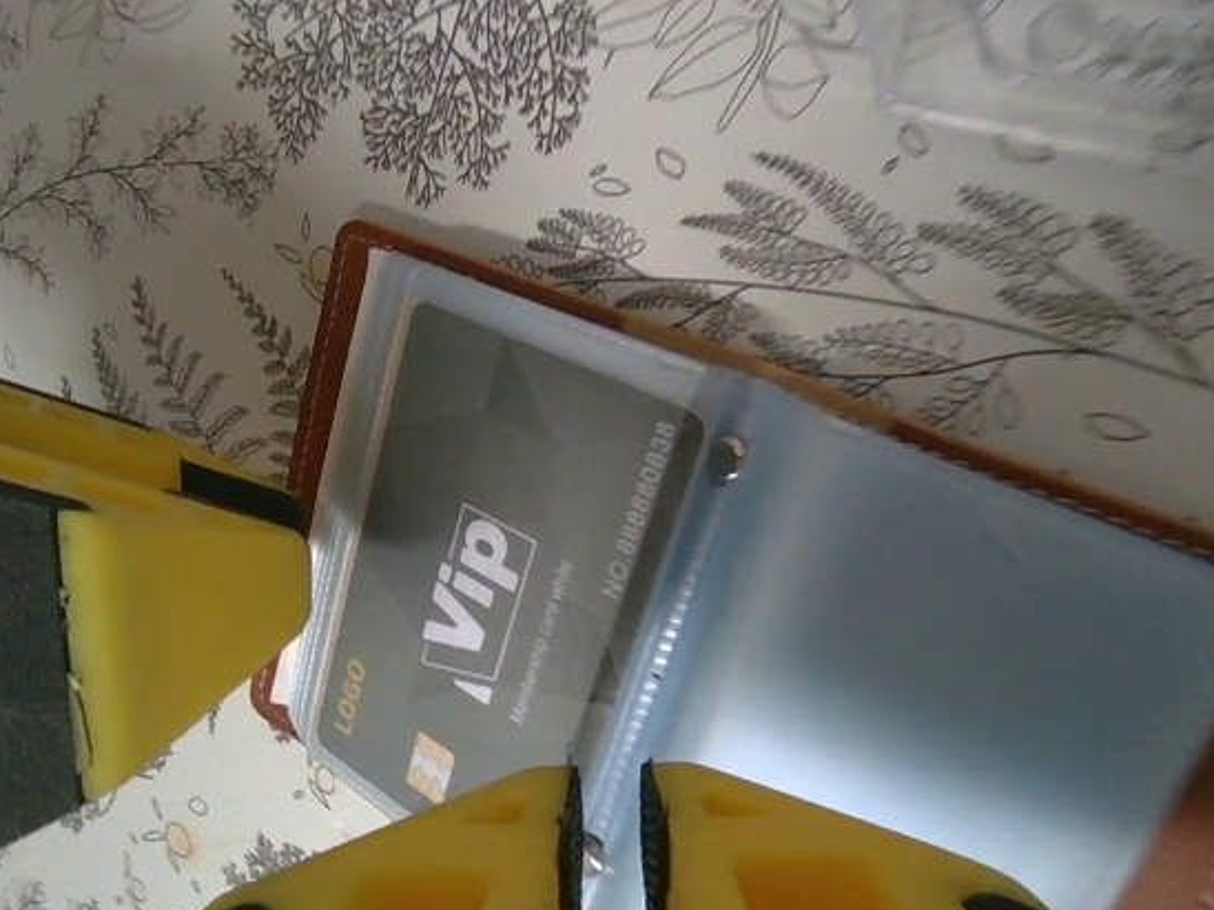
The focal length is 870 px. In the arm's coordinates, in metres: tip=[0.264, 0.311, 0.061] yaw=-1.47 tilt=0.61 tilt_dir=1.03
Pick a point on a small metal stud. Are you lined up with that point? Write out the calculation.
Small metal stud: pixel (725, 463)
Where the gripper would land if lowered vertically: (726, 705)
Offset right in the image ≈ -0.002 m
Offset up in the image ≈ 0.034 m
Image right, in the arm's axes = (cos(yaw), sin(yaw)) = (cos(-1.47), sin(-1.47)) = (0.101, -0.995)
Image up, in the arm's axes = (-sin(yaw), cos(yaw)) = (0.995, 0.101)
Move = offset right × image right + offset up × image up = -0.002 × (0.101, -0.995) + 0.034 × (0.995, 0.101) = (0.034, 0.005) m
Target = tip + move = (0.264, 0.311) + (0.034, 0.005) = (0.298, 0.316) m
Distance to move = √(0.034² + 0.005²) = 0.034 m
Lined up (within 0.02 m)? 0.034 ≥ 0.02, so no
